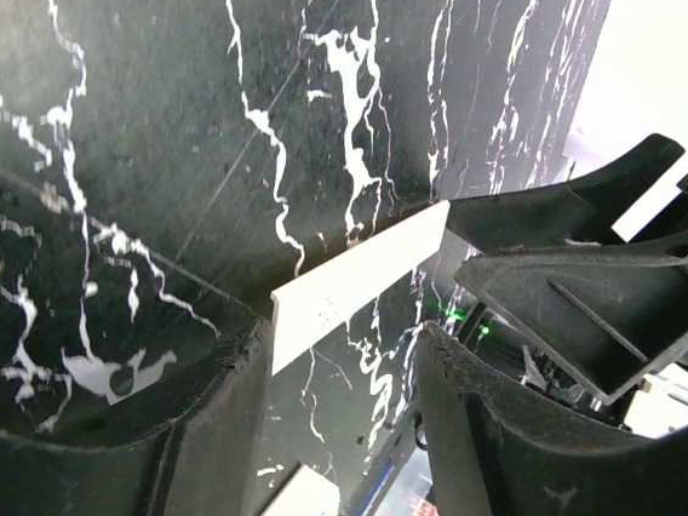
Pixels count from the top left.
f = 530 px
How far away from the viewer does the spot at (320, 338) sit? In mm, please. 193 mm.
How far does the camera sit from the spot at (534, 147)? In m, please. 0.423 m.
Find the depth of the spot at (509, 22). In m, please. 0.247 m.
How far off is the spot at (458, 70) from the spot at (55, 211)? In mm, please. 175 mm.
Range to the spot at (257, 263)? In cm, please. 14.8 cm.
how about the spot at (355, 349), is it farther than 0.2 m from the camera Yes.
